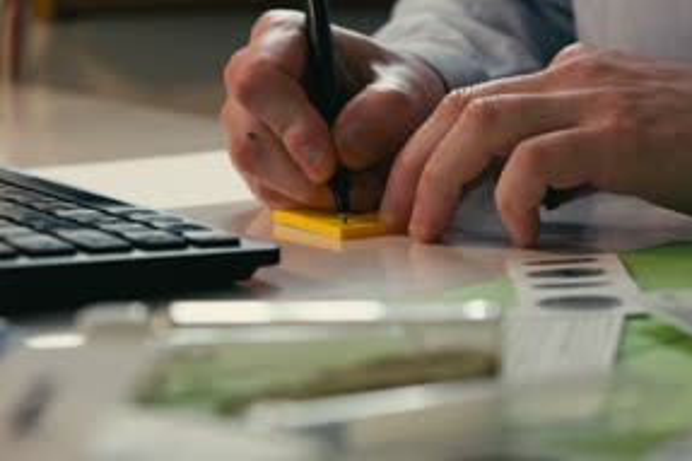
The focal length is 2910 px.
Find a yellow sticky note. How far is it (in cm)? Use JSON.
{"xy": [333, 223], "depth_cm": 126.3}
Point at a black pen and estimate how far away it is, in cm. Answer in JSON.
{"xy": [321, 59], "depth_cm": 130.9}
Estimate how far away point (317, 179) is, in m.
1.288
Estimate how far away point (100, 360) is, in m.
0.886
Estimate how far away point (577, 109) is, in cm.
123.8
